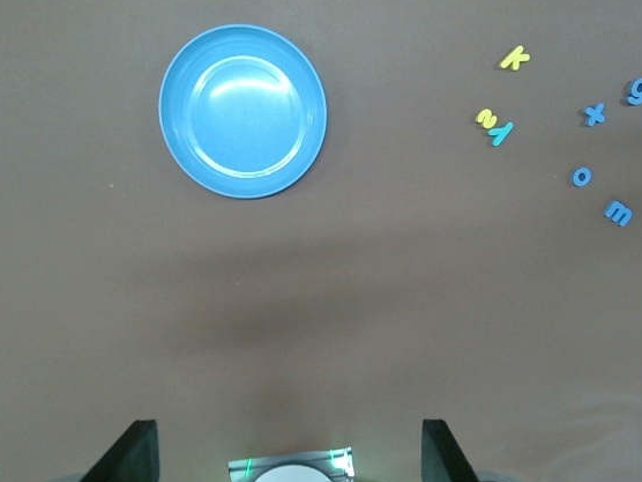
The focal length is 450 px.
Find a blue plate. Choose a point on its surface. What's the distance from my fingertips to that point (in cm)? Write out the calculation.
Where the fingertips would meet: pixel (291, 429), depth ≈ 16.4 cm
Blue plate: pixel (243, 102), depth ≈ 54.3 cm
Forward = object depth − fingertip depth = 54.3 − 16.4 = 37.9 cm
Right of the fingertips ≈ -8.3 cm
Down from the fingertips ≈ -25.4 cm
Distance = √(forward² + right² + down²) = √(37.9² + (-8.3)² + (-25.4)²) = 46.4 cm
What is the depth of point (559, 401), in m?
0.716
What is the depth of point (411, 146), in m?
0.581
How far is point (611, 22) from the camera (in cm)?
55.6
